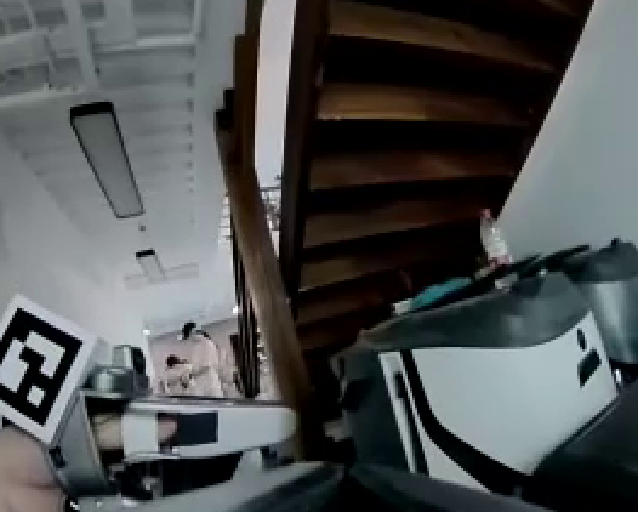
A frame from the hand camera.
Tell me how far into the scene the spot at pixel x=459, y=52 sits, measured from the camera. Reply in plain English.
Estimated at 4.2 ft.
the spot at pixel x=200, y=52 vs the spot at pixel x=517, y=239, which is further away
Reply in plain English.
The spot at pixel x=517, y=239, I'd say.
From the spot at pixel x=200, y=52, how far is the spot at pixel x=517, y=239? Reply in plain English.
6.4 ft or so.
